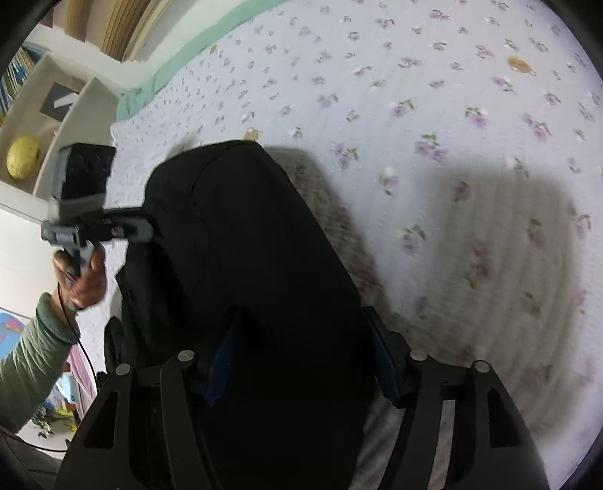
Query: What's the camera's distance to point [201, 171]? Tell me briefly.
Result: Roughly 0.140 metres.
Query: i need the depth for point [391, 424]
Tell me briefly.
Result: About 0.089 metres.
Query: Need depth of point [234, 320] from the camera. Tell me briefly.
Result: Approximately 0.103 metres.
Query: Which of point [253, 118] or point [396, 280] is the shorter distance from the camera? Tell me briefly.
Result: Pretty sure it's point [396, 280].
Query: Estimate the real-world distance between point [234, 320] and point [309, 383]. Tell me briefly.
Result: That's roughly 0.049 metres.
